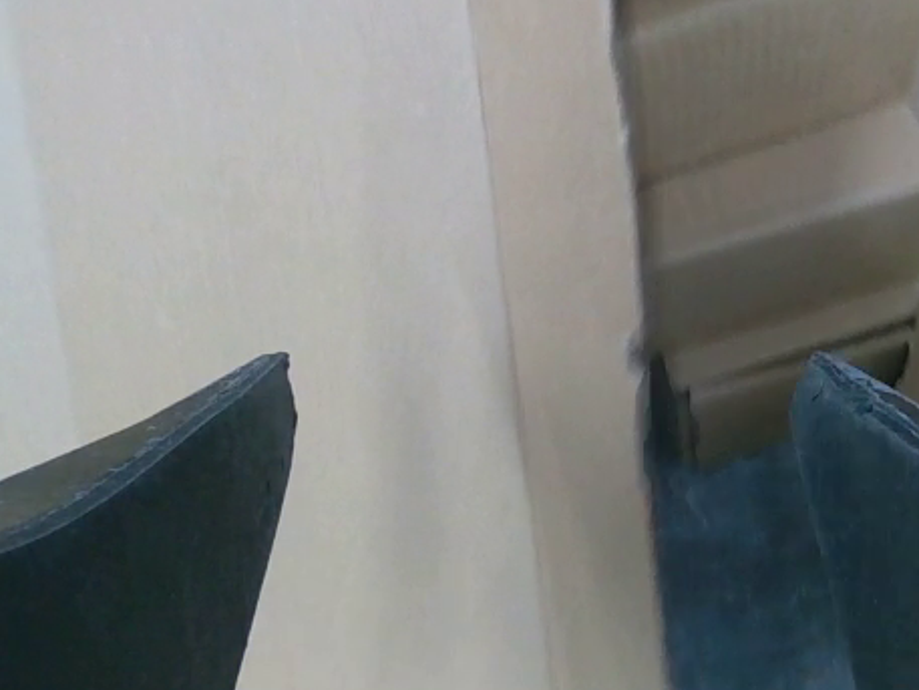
Q1. Tell me if the tool tip is pointed at the cardboard at (x=777, y=3) with no more than 2 centimetres of miss. (yes/no)
A1. No

Q2. Where does the brown box at (x=789, y=230) sit laterally compared with the fingertips?
A2. Right 6.2 centimetres

Q3. Along the gripper's pointing direction, how far is the fingertip plane from the brown box at (x=789, y=230)?
A3. Approximately 6.6 centimetres

